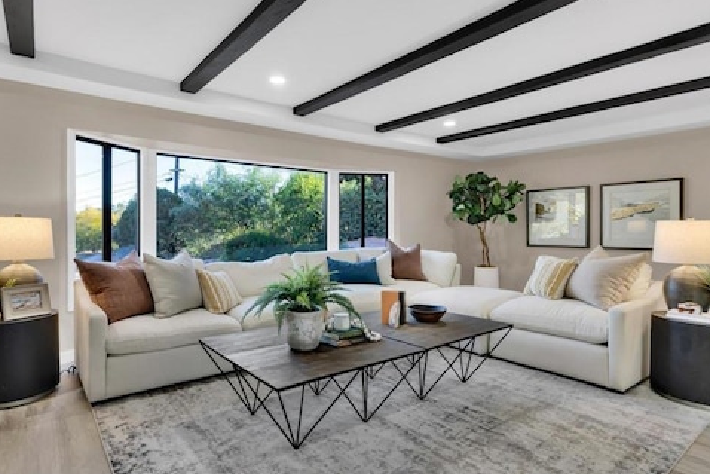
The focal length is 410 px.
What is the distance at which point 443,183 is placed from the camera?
659cm

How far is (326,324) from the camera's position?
2668mm

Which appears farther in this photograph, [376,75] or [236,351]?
[376,75]

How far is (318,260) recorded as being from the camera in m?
4.64

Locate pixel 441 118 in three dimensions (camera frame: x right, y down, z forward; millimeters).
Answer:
(990, -1367, 4807)

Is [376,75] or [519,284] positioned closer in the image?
[376,75]

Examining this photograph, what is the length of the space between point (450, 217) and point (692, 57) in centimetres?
381

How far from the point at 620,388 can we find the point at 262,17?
3.38 metres

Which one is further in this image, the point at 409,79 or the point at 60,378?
the point at 409,79

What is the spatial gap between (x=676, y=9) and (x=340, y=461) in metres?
3.11

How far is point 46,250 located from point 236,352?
1.68 meters

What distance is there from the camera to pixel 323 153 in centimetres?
524

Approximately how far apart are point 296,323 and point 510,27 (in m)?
2.14

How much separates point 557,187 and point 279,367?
519 centimetres

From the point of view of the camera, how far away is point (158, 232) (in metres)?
4.16

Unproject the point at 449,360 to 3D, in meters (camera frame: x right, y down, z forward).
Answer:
(0.82, 1.08, 3.67)

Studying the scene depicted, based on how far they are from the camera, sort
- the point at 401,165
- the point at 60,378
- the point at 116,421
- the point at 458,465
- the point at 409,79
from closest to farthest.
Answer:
the point at 458,465, the point at 116,421, the point at 60,378, the point at 409,79, the point at 401,165

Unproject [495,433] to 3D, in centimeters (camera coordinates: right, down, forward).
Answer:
(79, 111, 237)

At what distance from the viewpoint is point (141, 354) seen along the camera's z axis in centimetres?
278

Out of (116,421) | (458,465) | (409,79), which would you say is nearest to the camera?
(458,465)

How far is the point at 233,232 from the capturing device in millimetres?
4769

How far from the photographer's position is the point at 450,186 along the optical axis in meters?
6.68

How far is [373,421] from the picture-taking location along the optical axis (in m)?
2.47
